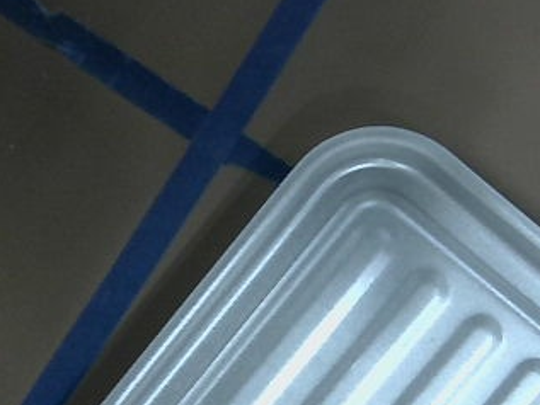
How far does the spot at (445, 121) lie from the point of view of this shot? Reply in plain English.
From where the picture was taken, the spot at (445, 121) is about 215 mm away.

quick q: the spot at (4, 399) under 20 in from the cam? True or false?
True.

